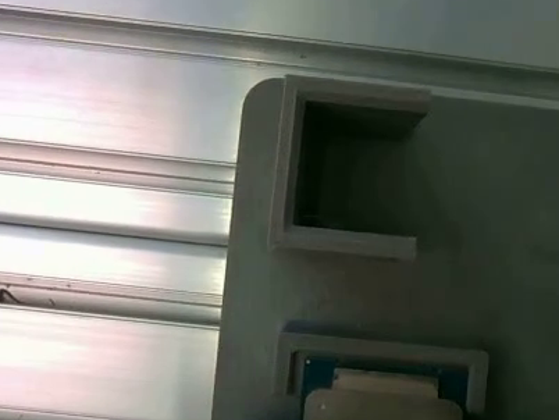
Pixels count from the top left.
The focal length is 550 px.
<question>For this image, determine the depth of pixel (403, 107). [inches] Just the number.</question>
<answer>4.9</answer>
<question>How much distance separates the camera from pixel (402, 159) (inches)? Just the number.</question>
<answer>6.2</answer>
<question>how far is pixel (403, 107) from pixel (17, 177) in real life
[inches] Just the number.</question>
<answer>4.6</answer>
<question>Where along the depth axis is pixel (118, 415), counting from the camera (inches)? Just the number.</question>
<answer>6.6</answer>
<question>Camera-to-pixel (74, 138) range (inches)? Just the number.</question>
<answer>6.7</answer>
